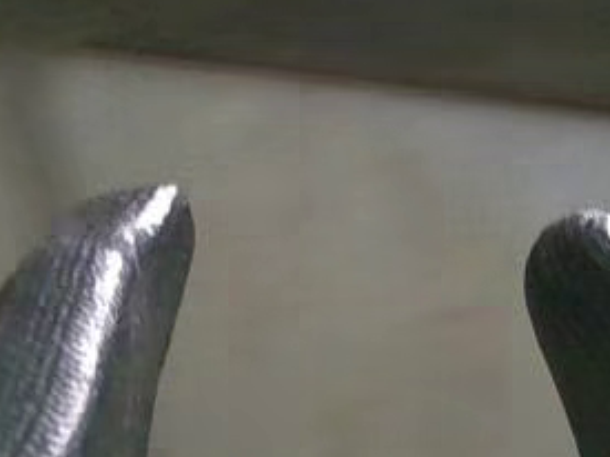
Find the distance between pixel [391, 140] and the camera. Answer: 18 in
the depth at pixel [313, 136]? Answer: 19 in
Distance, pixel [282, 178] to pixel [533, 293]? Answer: 17 in
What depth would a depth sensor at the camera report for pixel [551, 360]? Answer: 4 in
